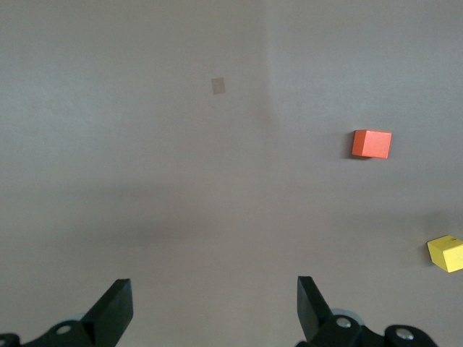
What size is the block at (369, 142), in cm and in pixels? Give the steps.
True size ≈ 6.3 cm
Endpoints: (354, 141), (389, 145)
Size in the image = √((389 - 354)² + (145 - 141)²) = 35 px
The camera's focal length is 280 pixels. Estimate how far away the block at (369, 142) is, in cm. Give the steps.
Distance from the camera = focal length · true size / size in the image = 280 · 6.3 / 35 = 50.4 cm
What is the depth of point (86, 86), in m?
0.54
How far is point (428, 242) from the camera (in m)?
0.59
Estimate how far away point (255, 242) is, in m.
0.59
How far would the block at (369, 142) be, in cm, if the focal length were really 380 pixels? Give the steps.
Distance from the camera = focal length · true size / size in the image = 380 · 6.3 / 35 = 68.4 cm
